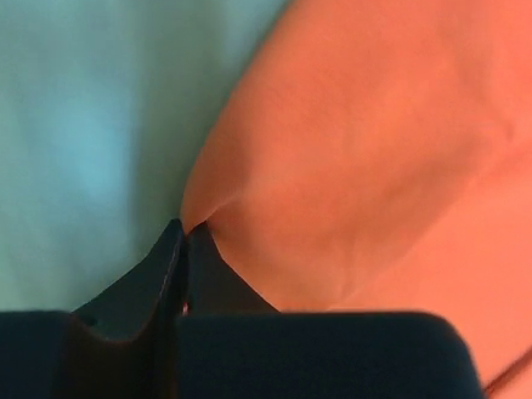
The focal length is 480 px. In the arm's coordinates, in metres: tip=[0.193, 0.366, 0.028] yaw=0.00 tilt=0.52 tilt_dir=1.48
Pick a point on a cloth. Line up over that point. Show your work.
Cloth: pixel (395, 157)
Where the gripper would land: (188, 231)
Gap right in the picture: about 0.064 m
Gap up in the picture: about 0.021 m
Picture right, in the arm's axes = (cos(yaw), sin(yaw)) = (cos(0.00), sin(0.00)) = (1.000, 0.000)
Picture up, in the arm's axes = (-sin(yaw), cos(yaw)) = (0.000, 1.000)
Move = gap right * picture right + gap up * picture up = 0.064 * (1.000, 0.000) + 0.021 * (0.000, 1.000) = (0.064, 0.021) m
Goal = tip + move = (0.193, 0.366) + (0.064, 0.021) = (0.257, 0.387) m
Length of the move = sqrt(0.064^2 + 0.021^2) = 0.067 m
Lined up to begin with (within 0.02 m)? 0.067 >= 0.02, so no
